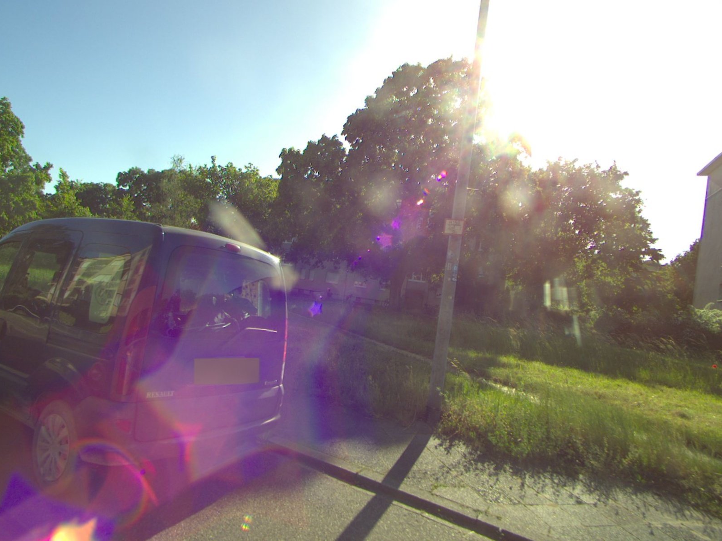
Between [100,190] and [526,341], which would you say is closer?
[526,341]

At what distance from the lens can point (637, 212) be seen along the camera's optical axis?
35.0 meters

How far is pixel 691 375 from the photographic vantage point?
11060mm

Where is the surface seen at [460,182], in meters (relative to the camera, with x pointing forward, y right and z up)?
(5.49, 1.19, 1.02)

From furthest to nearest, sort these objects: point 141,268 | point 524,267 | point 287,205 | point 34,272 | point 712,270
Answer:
point 712,270, point 524,267, point 287,205, point 34,272, point 141,268

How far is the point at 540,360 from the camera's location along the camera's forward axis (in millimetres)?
12181

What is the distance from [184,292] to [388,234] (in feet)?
84.0

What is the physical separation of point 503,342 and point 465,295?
28.1 m

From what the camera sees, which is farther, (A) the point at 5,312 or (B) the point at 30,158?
(B) the point at 30,158

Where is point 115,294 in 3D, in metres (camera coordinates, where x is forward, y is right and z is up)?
(2.71, -1.55, -0.15)

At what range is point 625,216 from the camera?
31194mm

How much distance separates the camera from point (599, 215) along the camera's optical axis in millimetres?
30843

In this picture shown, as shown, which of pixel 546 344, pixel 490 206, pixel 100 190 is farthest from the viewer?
pixel 100 190

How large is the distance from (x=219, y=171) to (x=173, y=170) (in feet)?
72.2

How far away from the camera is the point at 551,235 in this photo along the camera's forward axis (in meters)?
33.3

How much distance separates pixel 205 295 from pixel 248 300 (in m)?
0.59

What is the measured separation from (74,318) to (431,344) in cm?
1002

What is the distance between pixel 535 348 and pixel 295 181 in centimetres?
1691

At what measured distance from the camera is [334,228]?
25.6 m

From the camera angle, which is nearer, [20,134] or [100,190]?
[20,134]

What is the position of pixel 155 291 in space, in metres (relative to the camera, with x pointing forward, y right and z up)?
(2.60, -1.23, -0.12)

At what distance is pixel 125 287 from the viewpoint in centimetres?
257

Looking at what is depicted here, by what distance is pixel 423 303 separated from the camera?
160 feet
